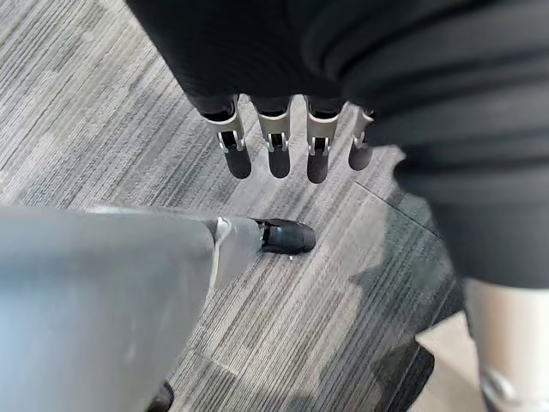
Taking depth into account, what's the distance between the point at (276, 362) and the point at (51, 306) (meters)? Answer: That's roughly 0.503 m.
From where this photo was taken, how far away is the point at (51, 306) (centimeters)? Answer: Estimated at 7.5 cm.
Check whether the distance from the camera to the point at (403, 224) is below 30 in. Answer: yes
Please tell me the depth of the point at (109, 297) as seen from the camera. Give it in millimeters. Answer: I'd say 94 mm.
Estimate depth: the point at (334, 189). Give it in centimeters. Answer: About 52.1 cm from the camera.
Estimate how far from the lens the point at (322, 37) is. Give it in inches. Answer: 2.1 in from the camera.
